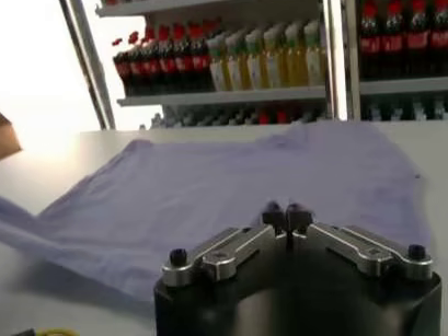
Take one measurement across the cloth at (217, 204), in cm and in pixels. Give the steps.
Actual size ~ 52.9 cm
Edge pixels: (12, 246), (412, 166)
Apparent size = sqrt((412 - 12)**2 + (246 - 166)**2) = 408 px
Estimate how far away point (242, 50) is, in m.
1.32
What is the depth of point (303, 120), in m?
1.39
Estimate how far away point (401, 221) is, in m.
0.43
